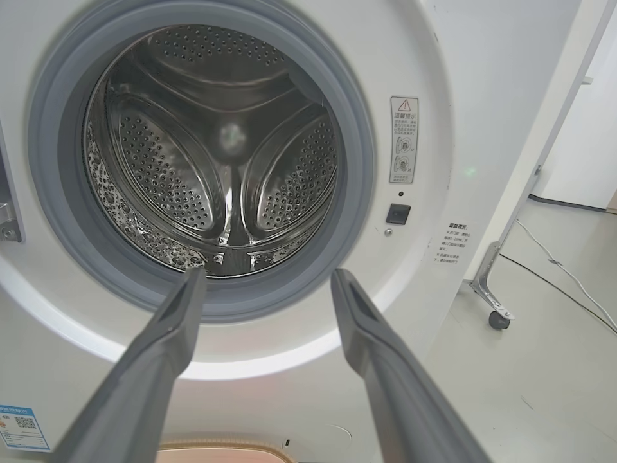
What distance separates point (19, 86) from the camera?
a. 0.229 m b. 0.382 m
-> a
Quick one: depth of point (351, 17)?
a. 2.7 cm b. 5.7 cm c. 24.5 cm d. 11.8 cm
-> c
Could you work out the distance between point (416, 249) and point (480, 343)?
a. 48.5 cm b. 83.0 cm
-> b
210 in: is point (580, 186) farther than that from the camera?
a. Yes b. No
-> b
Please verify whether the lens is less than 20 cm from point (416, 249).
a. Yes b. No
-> b
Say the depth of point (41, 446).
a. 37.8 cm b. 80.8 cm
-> a
